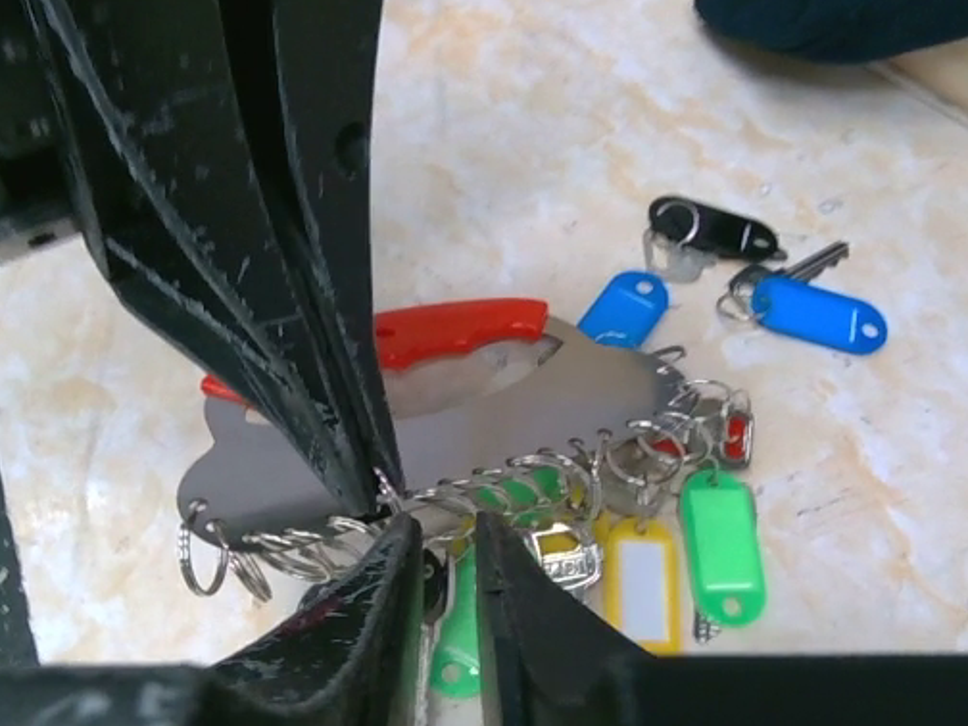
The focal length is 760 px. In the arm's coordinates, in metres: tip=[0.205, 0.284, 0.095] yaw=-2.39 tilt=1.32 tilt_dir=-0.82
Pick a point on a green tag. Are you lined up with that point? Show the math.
Green tag: at (717, 506)
Going straight down, the gripper lands at: (450, 606)
Gap right in the picture ≈ 0.082 m
Gap up in the picture ≈ 0.032 m
Picture right, in the arm's axes = (cos(yaw), sin(yaw)) = (cos(-2.39), sin(-2.39)) = (-0.731, -0.683)
Picture up, in the arm's axes = (-sin(yaw), cos(yaw)) = (0.683, -0.731)
Move = gap right · picture right + gap up · picture up = 0.082 · (-0.731, -0.683) + 0.032 · (0.683, -0.731) = (-0.038, -0.079) m
Goal = tip + move = (0.205, 0.284) + (-0.038, -0.079) = (0.167, 0.205) m
Length of the move = √((-0.038)² + (-0.079)²) = 0.088 m
Lined up (within 0.02 m)? 0.088 ≥ 0.02, so no
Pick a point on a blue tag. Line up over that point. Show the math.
Blue tag: at (632, 304)
Going straight down, the gripper lands at: (450, 606)
Gap right in the picture ≈ 0.060 m
Gap up in the picture ≈ 0.104 m
Picture right, in the arm's axes = (cos(yaw), sin(yaw)) = (cos(-2.39), sin(-2.39)) = (-0.731, -0.683)
Picture up, in the arm's axes = (-sin(yaw), cos(yaw)) = (0.683, -0.731)
Move = gap right · picture right + gap up · picture up = 0.060 · (-0.731, -0.683) + 0.104 · (0.683, -0.731) = (0.027, -0.117) m
Goal = tip + move = (0.205, 0.284) + (0.027, -0.117) = (0.232, 0.167) m
Length of the move = √(0.027² + (-0.117)²) = 0.120 m
Lined up before the move (within 0.02 m)? 0.120 ≥ 0.02, so no
